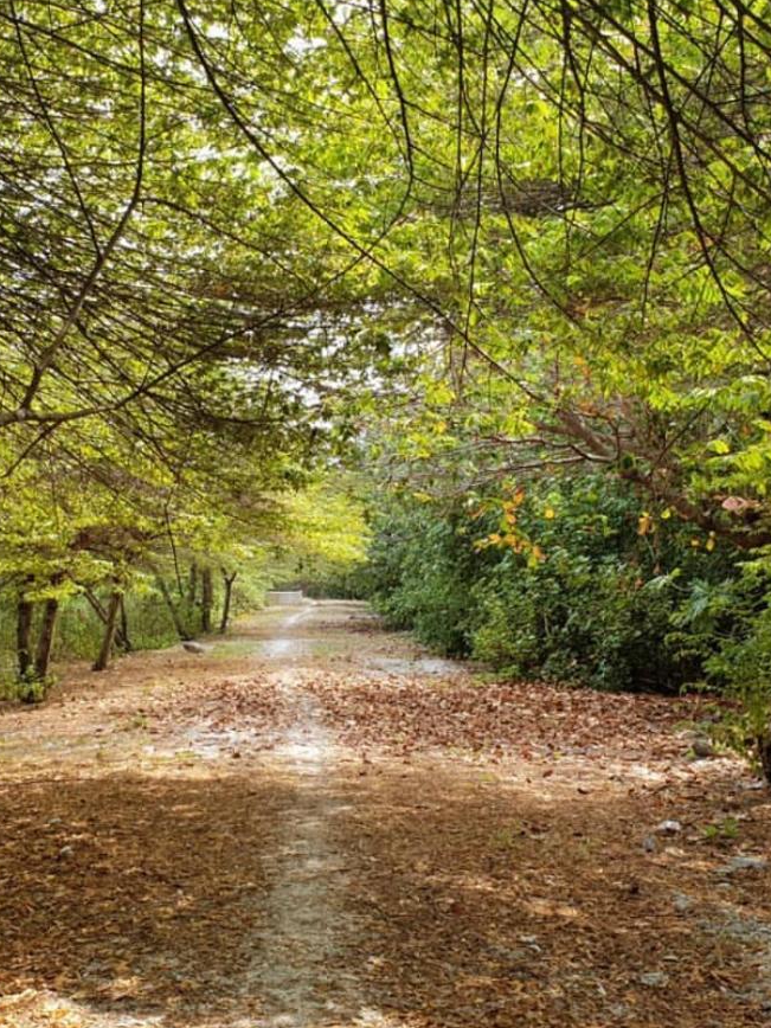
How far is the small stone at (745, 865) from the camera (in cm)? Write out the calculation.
Edge pixels: (718, 868), (765, 861)
Real size ≈ 31.4 cm
Size in pixels = √((765 − 718)² + (868 − 861)²) = 48 px
Focal length ≈ 920 px
Depth = focal length × real size ÷ size in pixels = 920 × 31.4 ÷ 48 = 601.8 cm
